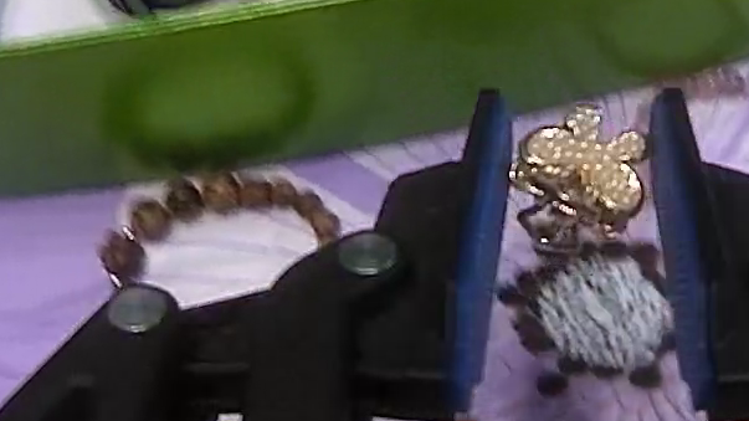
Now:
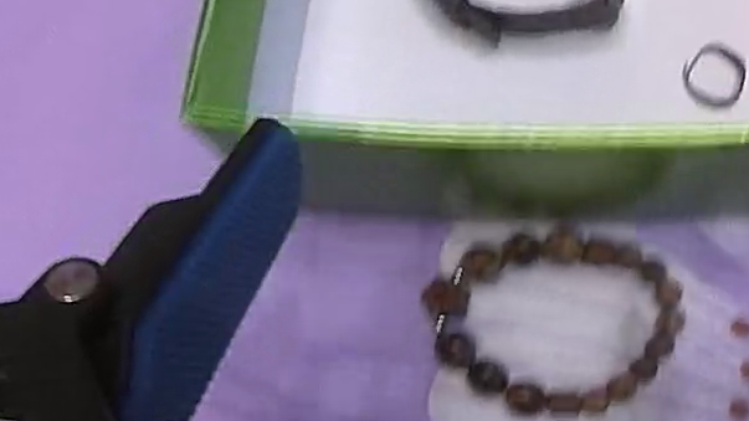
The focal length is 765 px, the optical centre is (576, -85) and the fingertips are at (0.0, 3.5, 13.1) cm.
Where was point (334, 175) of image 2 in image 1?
[15, 144]
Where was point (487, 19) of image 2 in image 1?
out of view
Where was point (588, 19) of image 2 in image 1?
out of view
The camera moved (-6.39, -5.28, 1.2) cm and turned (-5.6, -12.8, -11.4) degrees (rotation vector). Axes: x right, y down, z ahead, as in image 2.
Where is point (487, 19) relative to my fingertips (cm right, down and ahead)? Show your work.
Match in image 1: out of view, so can't triangulate
Depth ≈ 23.6 cm
Right of the camera = (x - centre x) * depth / focal length = (487 - 576) * 23.6 / 765 = -2.7 cm
Down from the camera = (y - centre y) * depth / focal length = (19 - (-85)) * 23.6 / 765 = 3.2 cm
Offset = (right, down, depth) - fingertips = (-2.7, 3.2, 23.6) - (0.0, 3.5, 13.1) = (-2.7, -0.3, 10.5) cm
If I closed now, would that point be between the fingertips? no
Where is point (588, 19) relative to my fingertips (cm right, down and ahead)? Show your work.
Match in image 1: out of view, so can't triangulate
Depth ≈ 23.8 cm
Right of the camera = (x - centre x) * depth / focal length = (588 - 576) * 23.8 / 765 = 0.4 cm
Down from the camera = (y - centre y) * depth / focal length = (19 - (-85)) * 23.8 / 765 = 3.2 cm
Offset = (right, down, depth) - fingertips = (0.4, 3.2, 23.8) - (0.0, 3.5, 13.1) = (0.4, -0.3, 10.7) cm
If I closed now, would that point be between the fingertips? no
